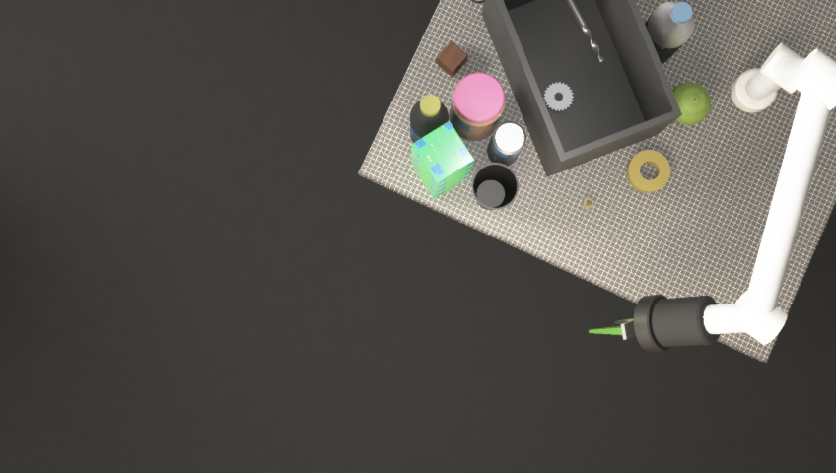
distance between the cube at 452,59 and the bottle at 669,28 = 0.36 m
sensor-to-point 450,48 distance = 1.75 m
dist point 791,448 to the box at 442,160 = 1.38 m
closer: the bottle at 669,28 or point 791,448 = The bottle at 669,28
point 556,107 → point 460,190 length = 0.21 m
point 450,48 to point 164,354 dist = 1.15 m
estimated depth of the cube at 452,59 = 1.74 m
